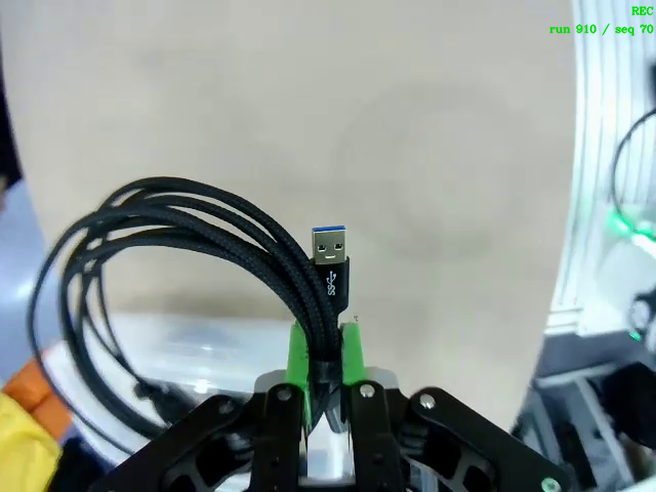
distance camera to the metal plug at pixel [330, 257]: 14 cm
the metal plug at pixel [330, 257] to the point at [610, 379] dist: 199 cm
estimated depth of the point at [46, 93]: 29 cm
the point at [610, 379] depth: 140 cm
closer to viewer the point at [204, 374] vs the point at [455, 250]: The point at [204, 374]
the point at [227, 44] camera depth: 27 cm
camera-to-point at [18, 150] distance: 32 cm
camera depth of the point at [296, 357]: 13 cm
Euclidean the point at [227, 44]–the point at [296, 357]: 26 cm
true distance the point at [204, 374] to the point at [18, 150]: 35 cm
